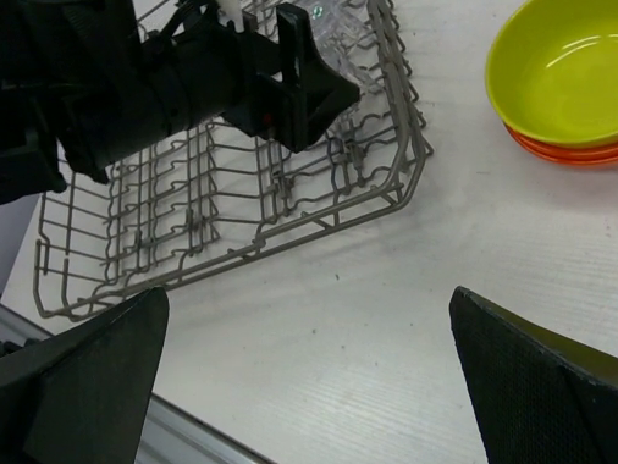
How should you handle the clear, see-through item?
Grip it gently and lift it slowly, since it could be breakable.

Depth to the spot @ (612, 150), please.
10.5 inches.

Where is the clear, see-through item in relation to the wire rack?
In the wire rack

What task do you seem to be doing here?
I seem to be loading or unloading a dish rack.

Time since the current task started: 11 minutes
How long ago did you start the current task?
11 minutes ago

